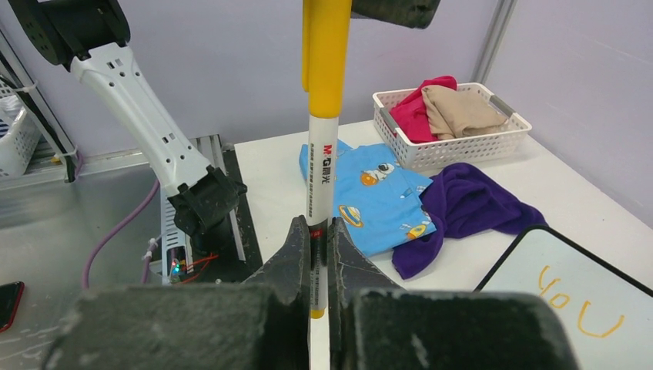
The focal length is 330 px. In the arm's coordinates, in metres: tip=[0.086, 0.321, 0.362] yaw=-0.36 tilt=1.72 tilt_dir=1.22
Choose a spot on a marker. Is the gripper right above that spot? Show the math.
Marker: pixel (322, 177)
Spot straight below the gripper: below the image
Gap right in the image ≈ 0.001 m
Gap up in the image ≈ -0.010 m, after correcting for the viewing angle (in raw pixels, the point is above the landing spot)
Image right, in the arm's axes = (cos(yaw), sin(yaw)) = (cos(-0.36), sin(-0.36)) = (0.936, -0.352)
Image up, in the arm's axes = (-sin(yaw), cos(yaw)) = (0.352, 0.936)
Move = gap right × image right + gap up × image up = 0.001 × (0.936, -0.352) + (-0.010) × (0.352, 0.936) = (-0.003, -0.010) m
Target = tip + move = (0.086, 0.321) + (-0.003, -0.010) = (0.083, 0.311) m
Length of the move = √((-0.003)² + (-0.010)²) = 0.010 m
Lined up (within 0.02 m)? 0.010 < 0.02, so yes
